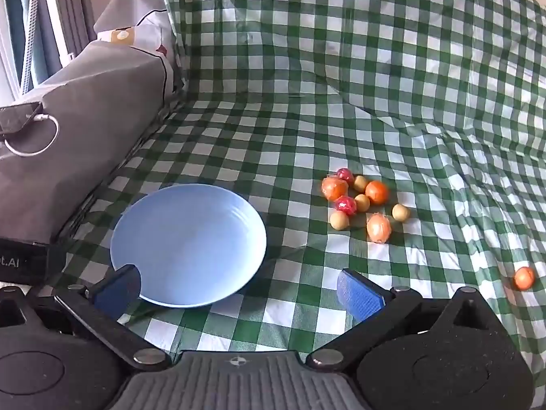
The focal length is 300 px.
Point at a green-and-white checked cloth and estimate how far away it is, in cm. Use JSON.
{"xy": [384, 61], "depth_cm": 56.8}
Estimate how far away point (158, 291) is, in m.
0.328
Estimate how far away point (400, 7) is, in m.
0.494
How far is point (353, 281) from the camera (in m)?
0.112
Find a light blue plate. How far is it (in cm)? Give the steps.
Location: (203, 247)
Endpoints: (109, 246), (266, 246)
Span in the image = 266 - 109 = 157 px
Actual span ≈ 19.5 cm
Depth = focal length * actual span / span in the image = 300 * 19.5 / 157 = 37.3 cm
